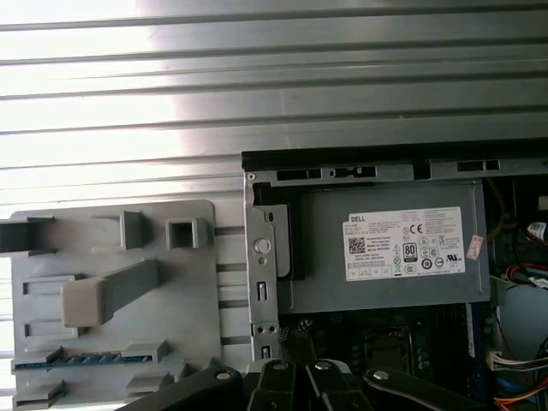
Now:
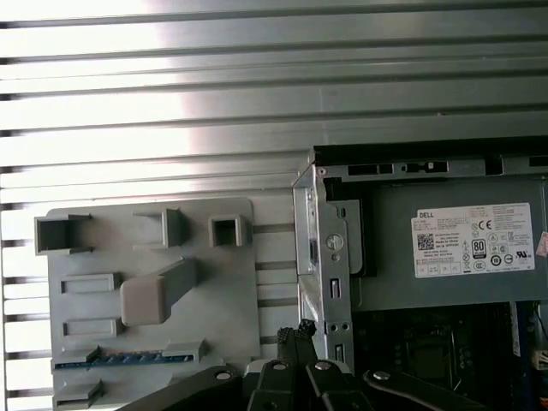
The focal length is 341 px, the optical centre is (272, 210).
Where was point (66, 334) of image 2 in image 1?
[28, 335]
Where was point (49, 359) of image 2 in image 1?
[10, 359]
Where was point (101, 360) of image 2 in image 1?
[62, 361]
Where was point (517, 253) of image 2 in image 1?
[448, 256]
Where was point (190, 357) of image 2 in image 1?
[149, 357]
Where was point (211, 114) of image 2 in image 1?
[178, 117]
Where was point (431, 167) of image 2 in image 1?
[359, 172]
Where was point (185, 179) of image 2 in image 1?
[150, 181]
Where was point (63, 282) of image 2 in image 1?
[25, 283]
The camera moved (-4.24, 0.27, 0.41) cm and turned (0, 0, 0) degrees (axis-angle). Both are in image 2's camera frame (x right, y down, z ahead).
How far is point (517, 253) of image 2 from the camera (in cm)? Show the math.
Same point in image 1: (448, 256)
Lens distortion: small
Without the rotation = (448, 256) rotated by (0, 0, 0) degrees = (448, 256)
Parallax in x = 448 - 517 = -69 px
Pixels from centre = 448 - 272 = 176 px
Depth = (focal length * move right - pixels from centre * move ahead) / parallax = (341 * (-4.24) - 176 * 0.41) / (-69) = (-1445.84 - 72.16) / (-69) = -1518 / (-69) = 22.0 cm
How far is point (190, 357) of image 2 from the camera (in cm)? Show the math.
Same point in image 1: (149, 357)
Lens distortion: small
Without the rotation = (149, 357) rotated by (0, 0, 0) degrees = (149, 357)
Parallax in x = 149 - 190 = -41 px
Pixels from centre = 149 - 272 = -123 px
Depth = (focal length * move right - pixels from centre * move ahead) / parallax = (341 * (-4.24) - (-123) * 0.41) / (-41) = (-1445.84 - (-50.43)) / (-41) = -1395.41 / (-41) = 34.0 cm
